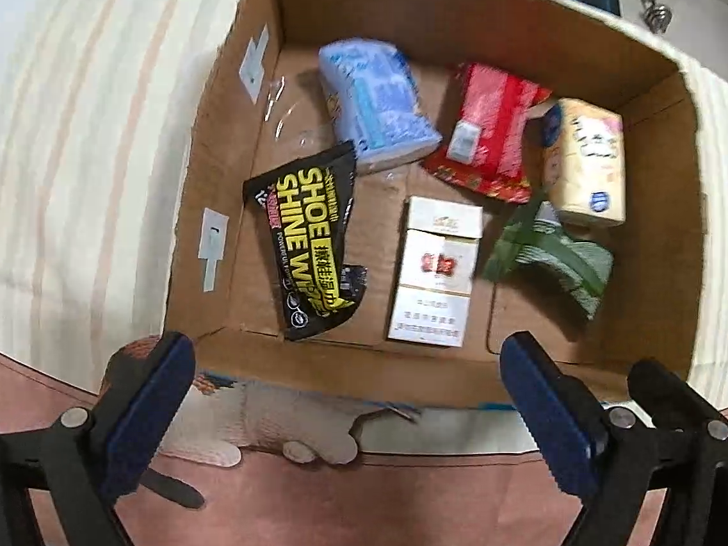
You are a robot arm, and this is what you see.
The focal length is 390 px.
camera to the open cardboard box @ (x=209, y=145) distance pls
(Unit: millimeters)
209 millimeters

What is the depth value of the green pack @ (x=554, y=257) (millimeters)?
246 millimeters

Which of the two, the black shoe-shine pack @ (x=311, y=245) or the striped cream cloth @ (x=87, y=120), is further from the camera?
the striped cream cloth

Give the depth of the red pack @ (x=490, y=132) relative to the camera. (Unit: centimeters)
27.8 centimeters

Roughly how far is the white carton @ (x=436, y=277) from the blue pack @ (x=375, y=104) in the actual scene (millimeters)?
132 millimeters

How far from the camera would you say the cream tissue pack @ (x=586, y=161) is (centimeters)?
26.0 centimeters

